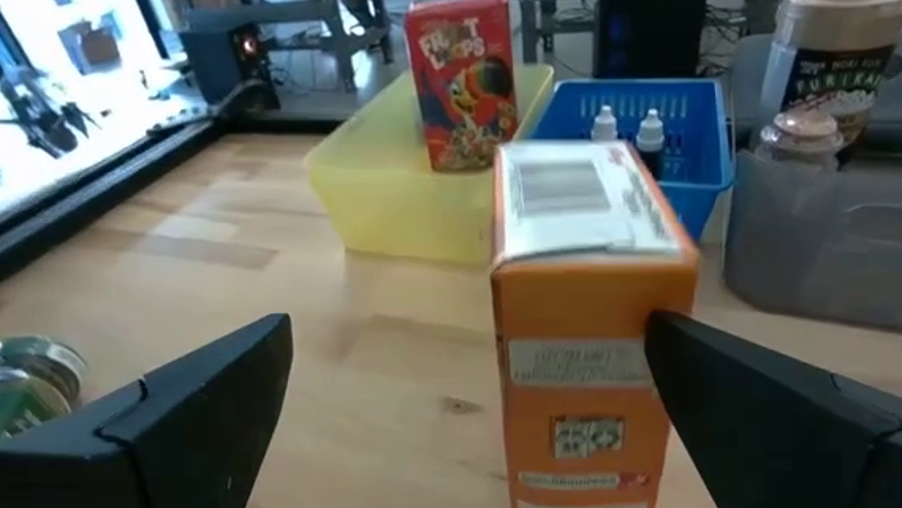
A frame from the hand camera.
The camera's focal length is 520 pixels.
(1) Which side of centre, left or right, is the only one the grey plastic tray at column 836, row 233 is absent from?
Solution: left
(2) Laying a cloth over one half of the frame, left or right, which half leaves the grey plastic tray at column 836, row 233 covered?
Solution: right
